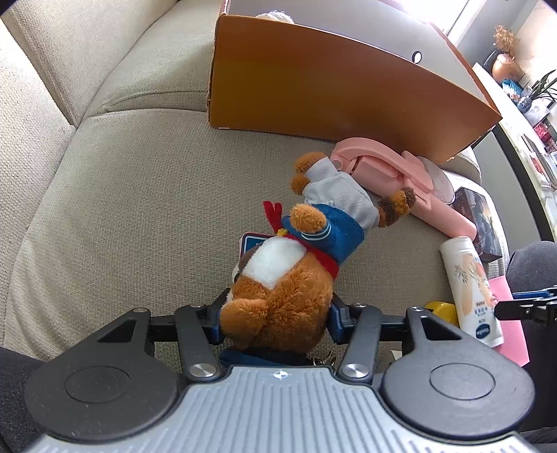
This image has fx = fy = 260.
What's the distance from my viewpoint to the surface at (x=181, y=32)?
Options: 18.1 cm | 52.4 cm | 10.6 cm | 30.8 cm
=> 30.8 cm
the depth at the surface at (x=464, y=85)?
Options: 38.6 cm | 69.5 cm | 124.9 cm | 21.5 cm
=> 21.5 cm
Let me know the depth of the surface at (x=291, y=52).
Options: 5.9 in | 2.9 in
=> 5.9 in
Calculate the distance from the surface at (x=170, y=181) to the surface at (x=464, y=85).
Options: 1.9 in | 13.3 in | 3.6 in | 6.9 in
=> 13.3 in
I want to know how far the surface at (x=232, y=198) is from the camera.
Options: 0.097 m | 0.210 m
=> 0.210 m
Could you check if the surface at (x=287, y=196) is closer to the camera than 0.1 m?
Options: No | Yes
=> No
